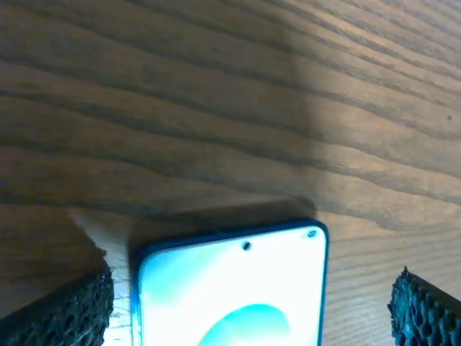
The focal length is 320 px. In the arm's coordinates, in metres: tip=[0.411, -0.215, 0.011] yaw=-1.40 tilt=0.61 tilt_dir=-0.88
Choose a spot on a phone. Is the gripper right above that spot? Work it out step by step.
Phone: at (229, 285)
Spot straight below the gripper: (225, 268)
Offset right in the picture ≈ 0.001 m
Offset up in the picture ≈ -0.006 m
Picture right, in the arm's axes = (cos(yaw), sin(yaw)) = (cos(-1.40), sin(-1.40)) = (0.170, -0.985)
Picture up, in the arm's axes = (-sin(yaw), cos(yaw)) = (0.985, 0.170)
Move = offset right × picture right + offset up × picture up = 0.001 × (0.170, -0.985) + (-0.006) × (0.985, 0.170) = (-0.006, -0.002) m
Target = tip + move = (0.411, -0.215) + (-0.006, -0.002) = (0.405, -0.217) m
Length of the move = √((-0.006)² + (-0.002)²) = 0.006 m
Lined up (within 0.02 m)? 0.006 < 0.02, so yes
